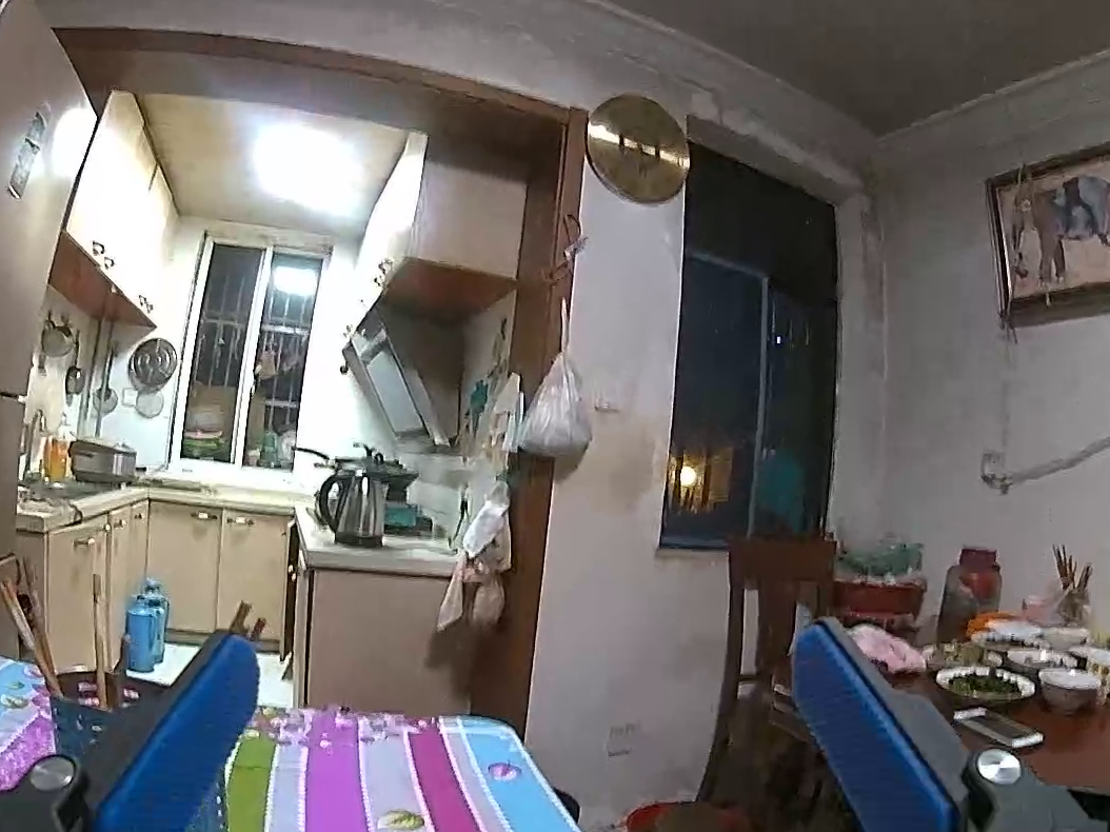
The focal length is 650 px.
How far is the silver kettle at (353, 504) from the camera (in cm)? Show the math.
Actual size ~ 21.5 cm
Opposite edges: (315, 503), (383, 506)
Apparent size = sqrt((383 - 315)**2 + (506 - 503)**2) = 68 px
Depth = focal length * actual size / apparent size = 650 * 21.5 / 68 = 205.5 cm
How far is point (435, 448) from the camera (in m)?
2.683
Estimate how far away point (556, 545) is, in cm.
169.7
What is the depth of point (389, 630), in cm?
181.9
